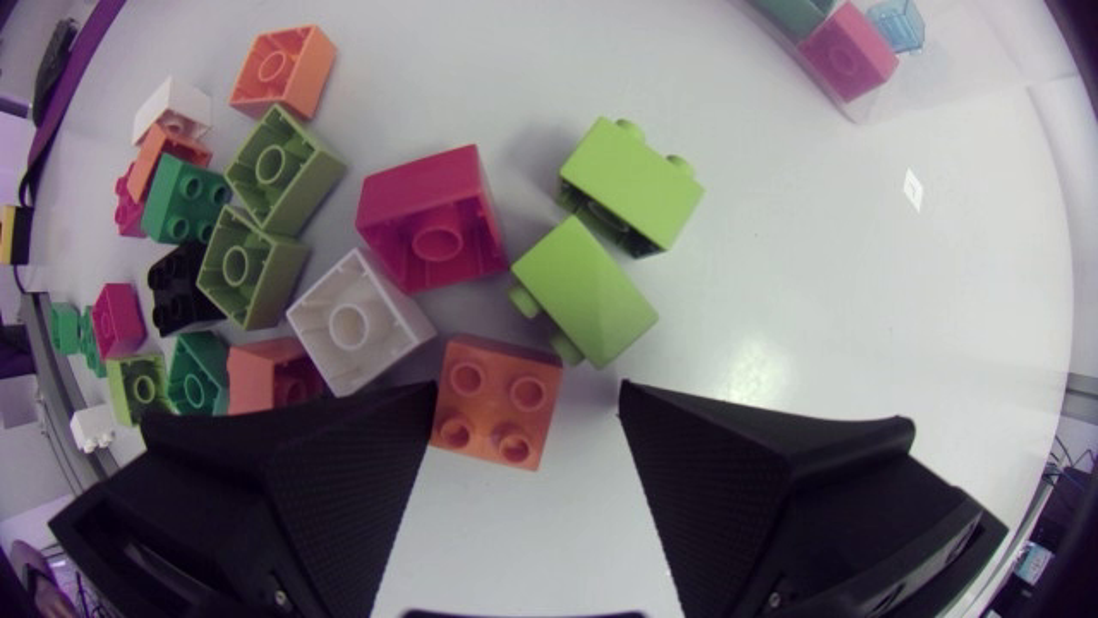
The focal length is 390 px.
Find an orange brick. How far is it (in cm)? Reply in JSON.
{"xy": [498, 399], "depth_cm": 10.0}
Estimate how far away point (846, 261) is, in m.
0.114
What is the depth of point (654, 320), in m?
0.087
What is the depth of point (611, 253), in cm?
11.7
